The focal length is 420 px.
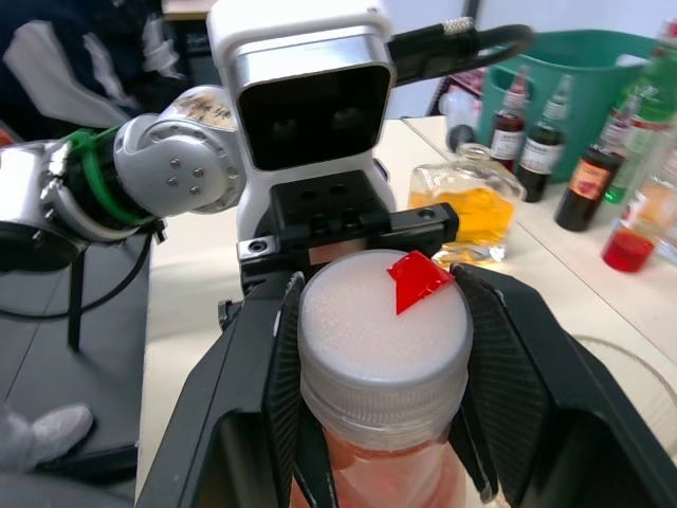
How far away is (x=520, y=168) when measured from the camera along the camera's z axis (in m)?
0.486

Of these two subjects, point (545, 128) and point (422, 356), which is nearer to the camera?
point (422, 356)

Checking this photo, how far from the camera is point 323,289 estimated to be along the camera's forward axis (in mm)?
92

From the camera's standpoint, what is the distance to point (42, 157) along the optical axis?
0.237 m

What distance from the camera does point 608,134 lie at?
40.6 cm

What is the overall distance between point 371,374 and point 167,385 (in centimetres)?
25.5

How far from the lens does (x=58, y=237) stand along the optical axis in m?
0.236

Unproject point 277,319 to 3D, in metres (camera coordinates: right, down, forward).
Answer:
(-0.011, 0.012, 0.073)

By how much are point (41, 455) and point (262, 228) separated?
107.7 centimetres

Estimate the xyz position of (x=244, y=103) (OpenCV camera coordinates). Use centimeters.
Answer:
(-2.3, -3.6, 10.0)

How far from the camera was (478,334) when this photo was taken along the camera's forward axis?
8.0 centimetres

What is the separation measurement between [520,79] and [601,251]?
0.204 metres

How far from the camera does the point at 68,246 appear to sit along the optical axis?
0.797 feet

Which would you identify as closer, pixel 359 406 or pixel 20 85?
pixel 359 406

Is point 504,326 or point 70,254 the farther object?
point 70,254

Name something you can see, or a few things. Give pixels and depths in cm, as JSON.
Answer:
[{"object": "ribbed white cap", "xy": [382, 328], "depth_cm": 8.3}]

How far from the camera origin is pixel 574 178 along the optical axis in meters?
0.435

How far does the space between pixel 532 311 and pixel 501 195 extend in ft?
1.077
